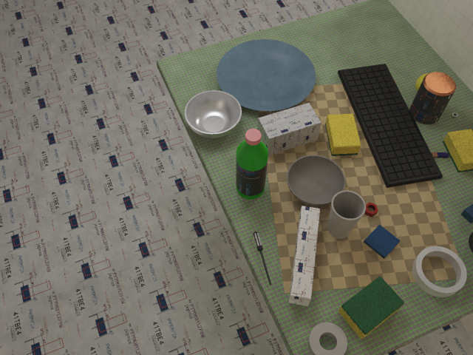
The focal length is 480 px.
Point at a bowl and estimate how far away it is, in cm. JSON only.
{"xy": [315, 180], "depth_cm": 107.2}
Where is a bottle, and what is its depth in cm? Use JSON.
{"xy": [251, 166], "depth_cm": 94.0}
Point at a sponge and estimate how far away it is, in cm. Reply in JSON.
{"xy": [460, 149], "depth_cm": 108.1}
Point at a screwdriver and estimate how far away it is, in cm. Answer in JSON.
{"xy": [259, 249], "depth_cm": 97.4}
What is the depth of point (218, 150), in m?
1.121
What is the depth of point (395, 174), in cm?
106.9
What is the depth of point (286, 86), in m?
1.225
